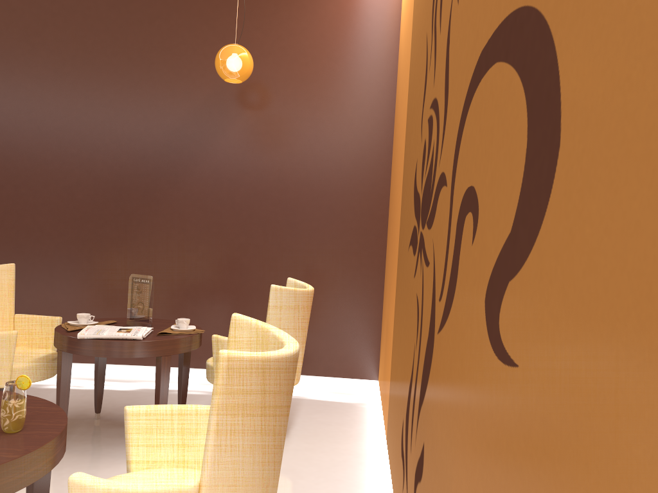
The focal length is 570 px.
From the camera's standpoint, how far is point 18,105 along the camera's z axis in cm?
484

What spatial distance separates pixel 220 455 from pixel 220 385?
0.62 ft

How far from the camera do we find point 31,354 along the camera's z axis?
3634mm

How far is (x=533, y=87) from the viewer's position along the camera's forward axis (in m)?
0.82

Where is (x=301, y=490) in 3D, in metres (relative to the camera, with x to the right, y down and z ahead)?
(-0.14, 1.27, 2.95)

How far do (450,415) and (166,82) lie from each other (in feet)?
14.5

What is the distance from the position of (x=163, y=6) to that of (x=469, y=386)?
4833 mm

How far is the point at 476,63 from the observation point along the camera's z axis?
127 centimetres

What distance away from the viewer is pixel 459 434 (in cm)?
120

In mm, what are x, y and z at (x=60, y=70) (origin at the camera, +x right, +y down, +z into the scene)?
(-2308, -1514, 4892)

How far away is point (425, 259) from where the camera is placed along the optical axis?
80.0 inches

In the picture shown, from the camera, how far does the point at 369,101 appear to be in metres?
4.97

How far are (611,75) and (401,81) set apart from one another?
153 inches

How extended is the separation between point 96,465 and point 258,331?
5.76 ft

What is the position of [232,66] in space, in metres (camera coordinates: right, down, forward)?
(-0.73, -1.37, 4.32)

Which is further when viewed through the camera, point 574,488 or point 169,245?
point 169,245

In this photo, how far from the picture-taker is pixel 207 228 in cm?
501

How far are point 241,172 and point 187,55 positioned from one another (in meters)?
1.13

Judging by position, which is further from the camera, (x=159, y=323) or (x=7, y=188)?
(x=7, y=188)

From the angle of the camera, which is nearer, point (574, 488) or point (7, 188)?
point (574, 488)

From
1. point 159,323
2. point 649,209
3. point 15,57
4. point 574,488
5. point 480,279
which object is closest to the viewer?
point 649,209

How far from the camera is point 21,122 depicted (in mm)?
4851

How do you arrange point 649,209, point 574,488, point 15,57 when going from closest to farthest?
1. point 649,209
2. point 574,488
3. point 15,57
